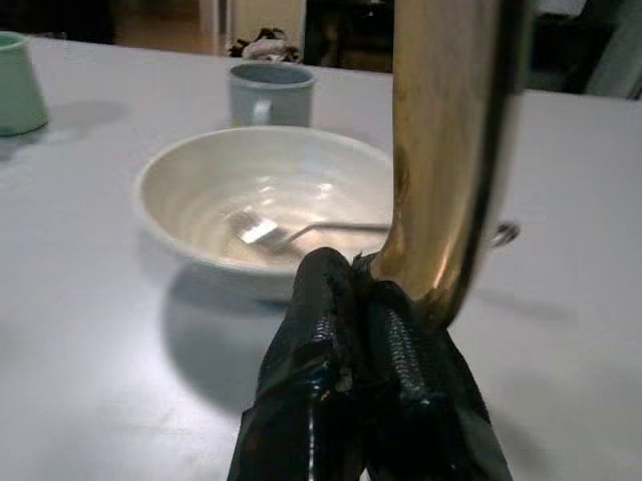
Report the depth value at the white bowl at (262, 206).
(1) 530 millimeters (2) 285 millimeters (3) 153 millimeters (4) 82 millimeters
2

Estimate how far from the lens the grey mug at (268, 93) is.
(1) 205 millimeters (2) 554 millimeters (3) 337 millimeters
3

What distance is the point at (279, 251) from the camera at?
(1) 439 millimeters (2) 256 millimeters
2

